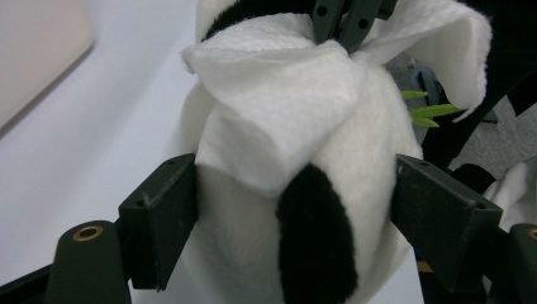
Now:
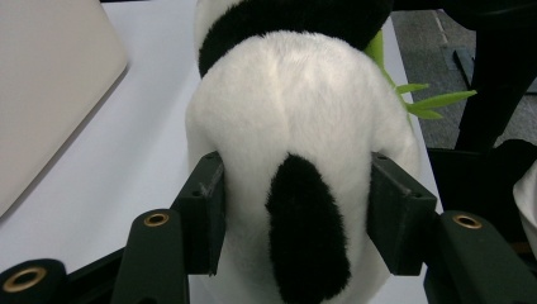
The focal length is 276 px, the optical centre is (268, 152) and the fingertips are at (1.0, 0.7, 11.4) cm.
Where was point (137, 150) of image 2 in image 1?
[96, 140]
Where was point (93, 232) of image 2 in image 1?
[31, 234]
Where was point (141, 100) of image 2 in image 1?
[106, 84]
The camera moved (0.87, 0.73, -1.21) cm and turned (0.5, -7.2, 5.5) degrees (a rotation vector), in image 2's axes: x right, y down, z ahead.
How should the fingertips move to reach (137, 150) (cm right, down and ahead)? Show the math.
In image 1: (96, 140)
Lens distortion: small
Without the rotation = (96, 140) rotated by (-0.5, 7.2, -5.5) degrees = (141, 157)
Parallax in y = 157 - 150 = 7 px, too small to triangulate
Estimated depth ≈ 25.6 cm
Right of the camera = (x - centre x) * depth / focal length = (137 - 268) * 25.6 / 276 = -12.2 cm
Down from the camera = (y - centre y) * depth / focal length = (150 - 152) * 25.6 / 276 = -0.2 cm
Offset = (right, down, depth) - fingertips = (-12.2, -0.2, 25.6) - (1.0, 0.7, 11.4) = (-13.2, -0.9, 14.2) cm
Would the fingertips close on that exact spot? no
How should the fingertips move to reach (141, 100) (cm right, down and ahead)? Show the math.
In image 1: (106, 84)
Lens distortion: small
Without the rotation = (106, 84) rotated by (-0.5, 7.2, -5.5) degrees = (145, 104)
Parallax in x = 145 - 141 = 4 px, too small to triangulate
Estimated depth ≈ 29.8 cm
Right of the camera ≈ -13.9 cm
Down from the camera ≈ -5.6 cm
Offset = (right, down, depth) - fingertips = (-13.9, -5.6, 29.8) - (1.0, 0.7, 11.4) = (-14.9, -6.3, 18.4) cm
Would the fingertips close on that exact spot? no
